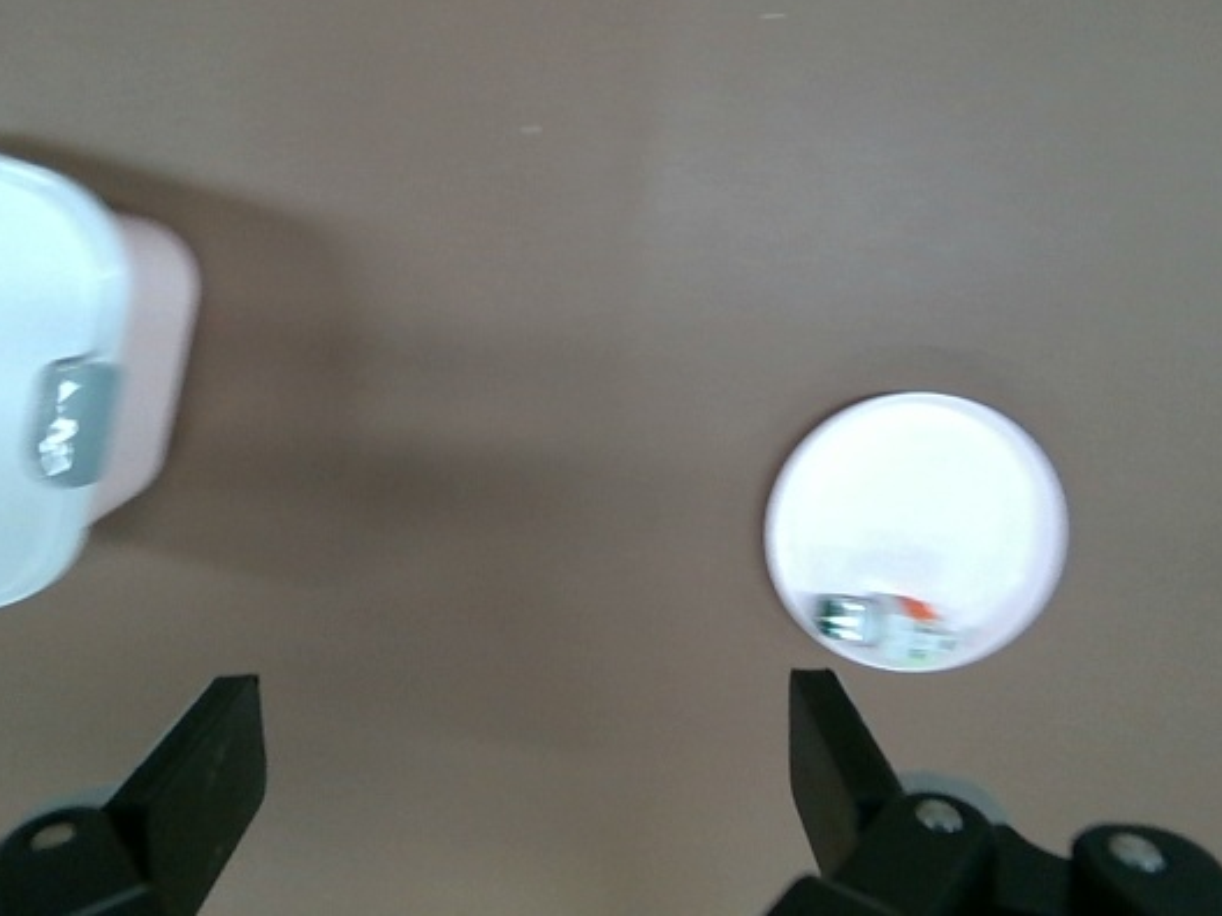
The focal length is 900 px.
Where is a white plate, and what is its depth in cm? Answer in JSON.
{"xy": [917, 497], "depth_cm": 58.6}
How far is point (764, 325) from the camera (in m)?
0.58
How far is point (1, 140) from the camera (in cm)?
59.9
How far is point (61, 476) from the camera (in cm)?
45.4
